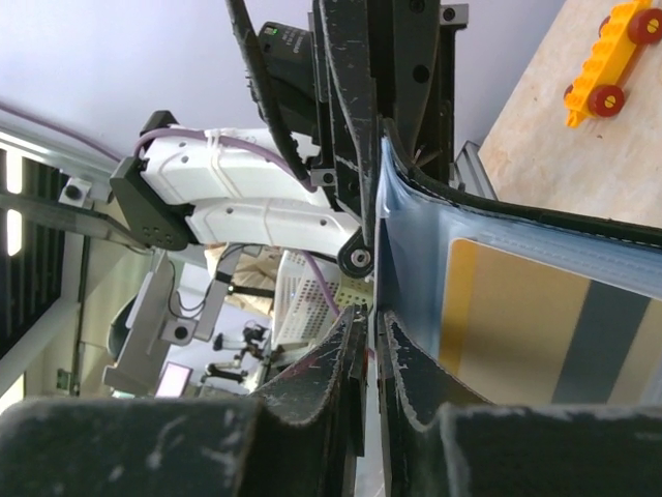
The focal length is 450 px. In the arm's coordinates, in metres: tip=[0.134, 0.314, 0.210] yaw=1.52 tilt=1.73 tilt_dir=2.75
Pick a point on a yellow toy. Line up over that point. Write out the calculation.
Yellow toy: at (632, 28)
Going straight down, the gripper lands at: (459, 347)
Error right in the image ≈ 0.162 m
Error up in the image ≈ 0.292 m
Image right, in the arm's axes = (cos(yaw), sin(yaw)) = (cos(1.52), sin(1.52)) = (0.051, 0.999)
Image up, in the arm's axes = (-sin(yaw), cos(yaw)) = (-0.999, 0.051)
Move = error right × image right + error up × image up = 0.162 × (0.051, 0.999) + 0.292 × (-0.999, 0.051) = (-0.283, 0.177) m
Target = tip + move = (0.134, 0.314) + (-0.283, 0.177) = (-0.149, 0.491) m
Length of the move = √((-0.283)² + 0.177²) = 0.334 m
Lined up before the move (within 0.02 m)? 0.334 ≥ 0.02, so no
